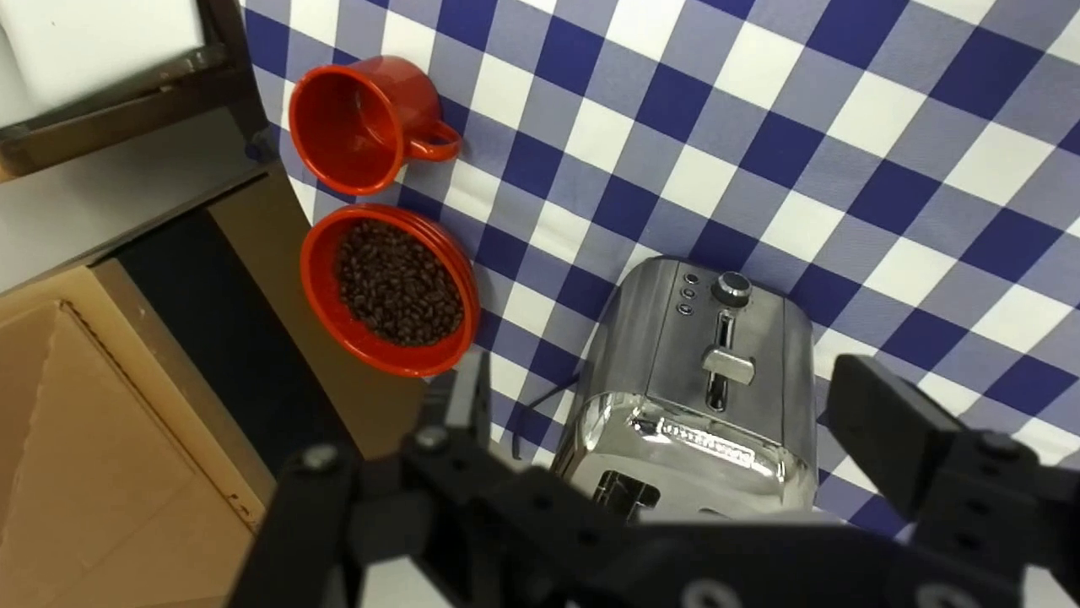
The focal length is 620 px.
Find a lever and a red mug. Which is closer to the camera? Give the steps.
Lever: pixel (730, 365), depth: about 36.2 cm
Red mug: pixel (363, 127), depth: about 50.2 cm
Depths: 36.2 < 50.2
Answer: lever
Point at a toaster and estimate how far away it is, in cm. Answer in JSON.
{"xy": [683, 397], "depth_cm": 36.7}
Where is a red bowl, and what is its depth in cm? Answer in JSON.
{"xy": [384, 355], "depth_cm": 56.3}
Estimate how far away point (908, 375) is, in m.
0.477
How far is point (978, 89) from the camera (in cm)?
37.5
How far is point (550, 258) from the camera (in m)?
0.526
